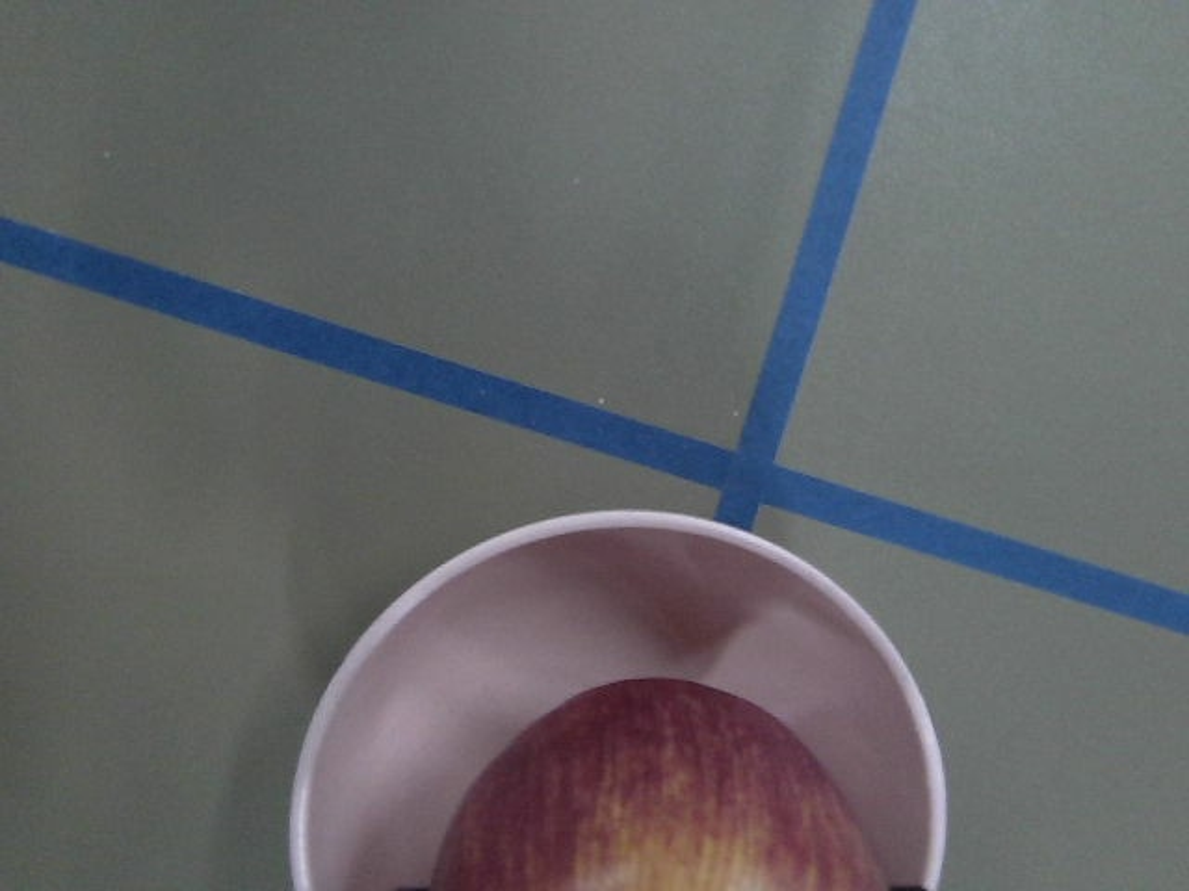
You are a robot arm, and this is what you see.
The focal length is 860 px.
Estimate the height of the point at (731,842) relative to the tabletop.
0.090 metres.
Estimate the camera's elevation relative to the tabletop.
0.206 metres.
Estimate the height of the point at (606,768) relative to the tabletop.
0.080 metres.
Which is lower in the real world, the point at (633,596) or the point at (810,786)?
The point at (633,596).
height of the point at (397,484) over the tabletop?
0.000 metres.
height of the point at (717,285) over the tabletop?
0.000 metres.
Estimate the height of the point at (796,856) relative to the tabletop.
0.089 metres.
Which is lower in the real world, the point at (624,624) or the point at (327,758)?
The point at (624,624).
